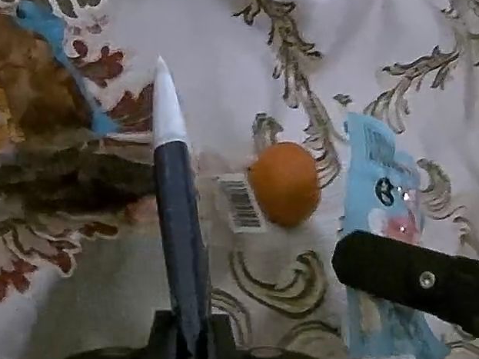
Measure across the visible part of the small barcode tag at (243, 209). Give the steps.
Actual size: about 2.7 cm
Edges: (233, 174), (250, 232)
Size in the image = sqrt((250 - 233)^2 + (232 - 174)^2) = 60 px
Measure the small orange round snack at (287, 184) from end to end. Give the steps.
Actual size: about 3.6 cm
Edges: (269, 147), (305, 219)
Size in the image = sqrt((305 - 269)^2 + (219 - 147)^2) = 80 px
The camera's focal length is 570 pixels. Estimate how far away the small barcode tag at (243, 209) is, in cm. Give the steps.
Depth = focal length * actual size / size in the image = 570 * 2.7 / 60 = 25.6 cm
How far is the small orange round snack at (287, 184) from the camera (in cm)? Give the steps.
Depth = focal length * actual size / size in the image = 570 * 3.6 / 80 = 25.6 cm
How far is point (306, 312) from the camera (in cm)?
22.9
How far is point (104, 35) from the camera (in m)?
0.262
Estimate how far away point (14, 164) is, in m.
0.193
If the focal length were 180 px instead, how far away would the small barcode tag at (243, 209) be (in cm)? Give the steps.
Depth = focal length * actual size / size in the image = 180 * 2.7 / 60 = 8.1 cm
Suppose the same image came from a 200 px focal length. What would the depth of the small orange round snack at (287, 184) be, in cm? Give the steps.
Depth = focal length * actual size / size in the image = 200 * 3.6 / 80 = 9.0 cm
